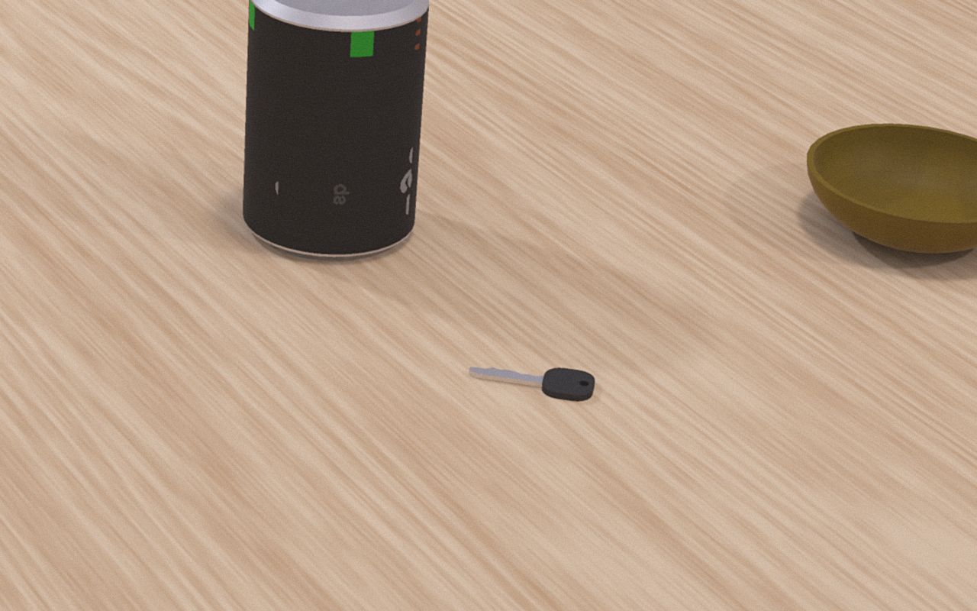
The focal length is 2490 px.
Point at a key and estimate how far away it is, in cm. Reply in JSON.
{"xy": [549, 383], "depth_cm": 96.4}
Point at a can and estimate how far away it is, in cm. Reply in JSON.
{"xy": [333, 124], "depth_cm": 101.3}
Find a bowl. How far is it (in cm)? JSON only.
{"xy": [900, 185], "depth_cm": 114.1}
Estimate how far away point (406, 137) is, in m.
1.034
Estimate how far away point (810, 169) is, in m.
1.094
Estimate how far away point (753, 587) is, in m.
0.856
